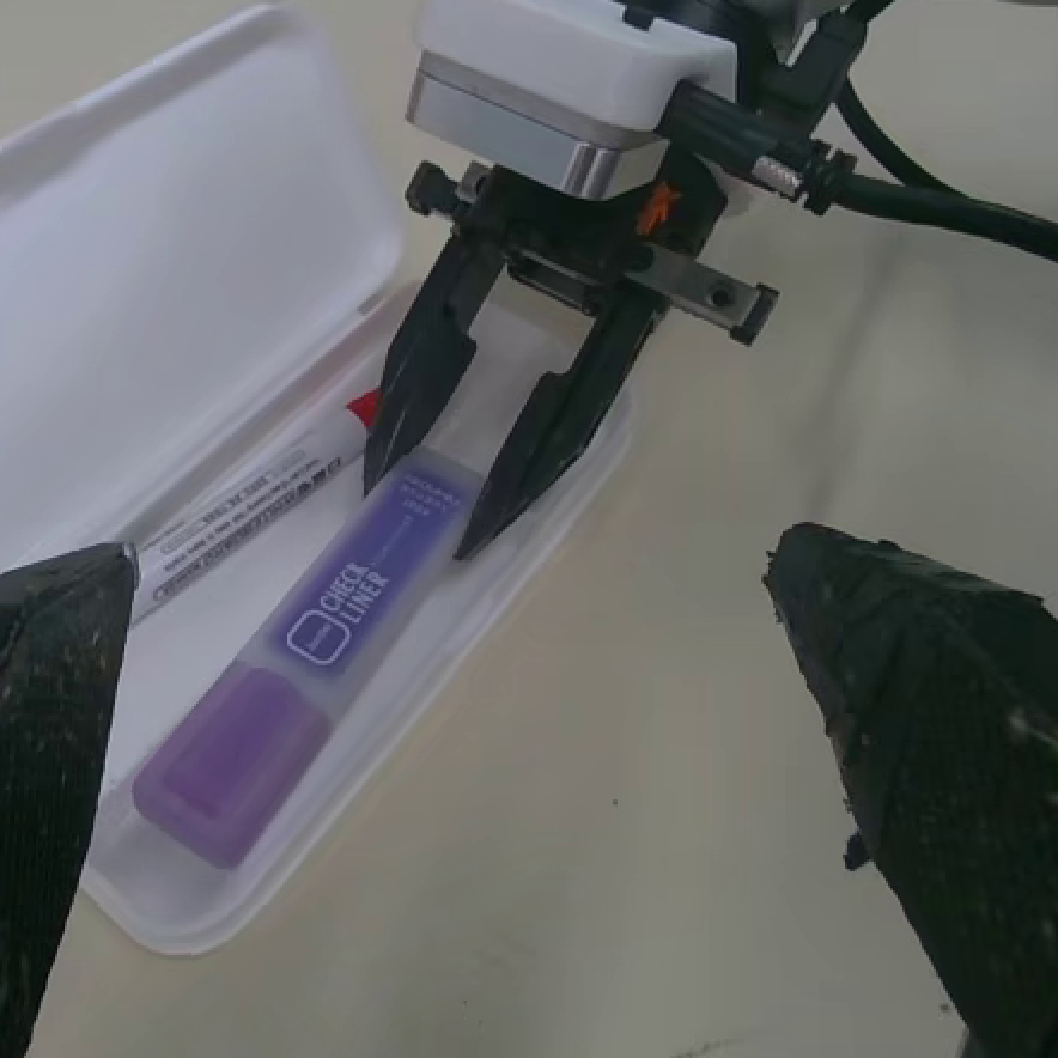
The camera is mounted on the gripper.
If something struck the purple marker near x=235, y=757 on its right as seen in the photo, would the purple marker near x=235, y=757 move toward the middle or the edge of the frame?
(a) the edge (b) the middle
(a)

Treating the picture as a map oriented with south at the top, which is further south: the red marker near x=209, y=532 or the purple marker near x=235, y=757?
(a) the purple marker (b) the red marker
(b)

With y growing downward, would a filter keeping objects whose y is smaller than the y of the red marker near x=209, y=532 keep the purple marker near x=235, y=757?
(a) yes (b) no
(b)

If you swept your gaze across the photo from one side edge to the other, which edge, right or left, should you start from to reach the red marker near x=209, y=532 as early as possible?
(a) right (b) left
(b)

